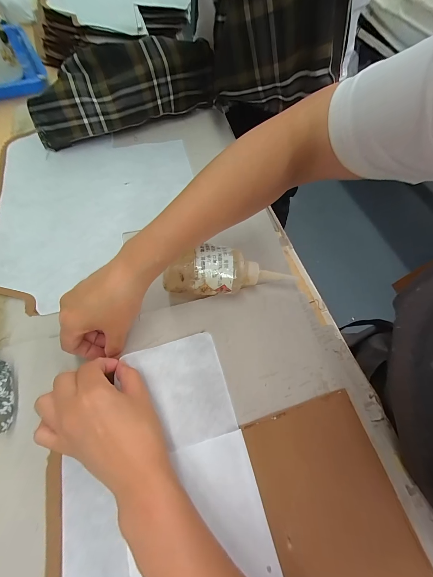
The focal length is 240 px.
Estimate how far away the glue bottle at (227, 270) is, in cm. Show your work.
Edge pixels: (169, 292), (290, 275)
Physical span ≈ 15.4 cm
Span in the image = √((290 - 169)² + (292 - 275)²) = 122 px
Distance from the camera = focal length × physical span / span in the image = 240 × 15.4 / 122 = 30.3 cm
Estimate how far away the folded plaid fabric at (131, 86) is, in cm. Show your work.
Edge pixels: (28, 111), (213, 56)
Physical span ≈ 35.0 cm
Span in the image = √((213 - 28)² + (111 - 56)²) = 193 px
Distance from the camera = focal length × physical span / span in the image = 240 × 35.0 / 193 = 43.5 cm
